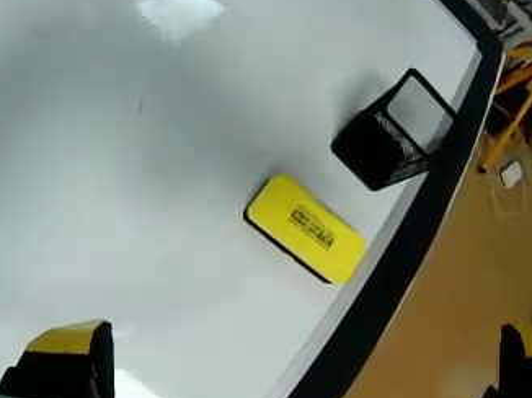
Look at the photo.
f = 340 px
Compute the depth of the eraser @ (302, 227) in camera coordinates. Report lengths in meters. It's roughly 0.298 m from the lens.
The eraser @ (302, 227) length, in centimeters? It's 11.2 cm long.
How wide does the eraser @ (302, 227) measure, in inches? Probably around 2.1 in.
